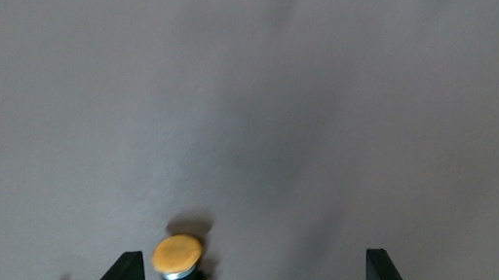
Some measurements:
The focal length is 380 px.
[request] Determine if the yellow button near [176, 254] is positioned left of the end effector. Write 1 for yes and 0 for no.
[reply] 1
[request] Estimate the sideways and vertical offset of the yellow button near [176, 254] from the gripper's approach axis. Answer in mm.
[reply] 69 mm left, then 61 mm down.
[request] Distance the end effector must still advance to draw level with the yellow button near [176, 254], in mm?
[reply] Around 127 mm.
